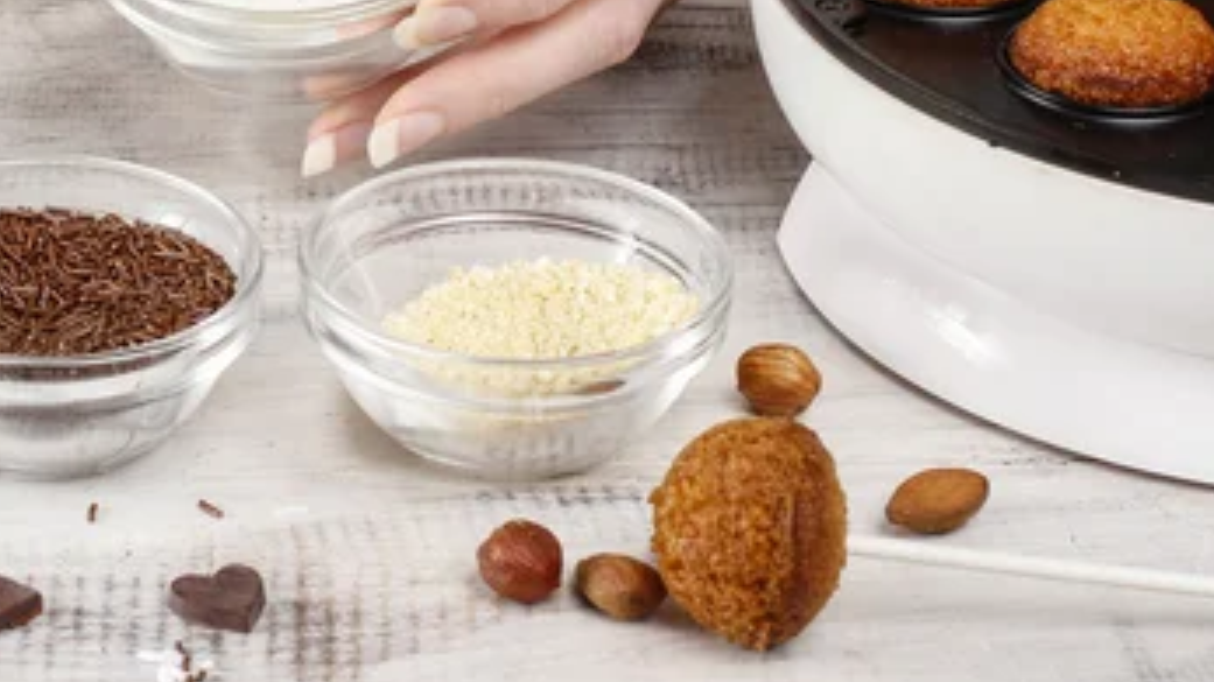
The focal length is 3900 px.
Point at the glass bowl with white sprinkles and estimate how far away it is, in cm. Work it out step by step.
Location: (516, 309)
Edge pixels: (306, 302), (725, 320)
Span in the image = √((725 − 306)² + (320 − 302)²) = 419 px
True span ≈ 7.3 cm
Distance from the camera = focal length × true span ÷ span in the image = 3900 × 7.3 ÷ 419 = 67.9 cm
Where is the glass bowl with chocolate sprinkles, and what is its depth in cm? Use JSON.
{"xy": [47, 309], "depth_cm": 67.1}
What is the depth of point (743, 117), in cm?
78.3
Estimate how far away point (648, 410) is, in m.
0.660
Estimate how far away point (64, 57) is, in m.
0.805
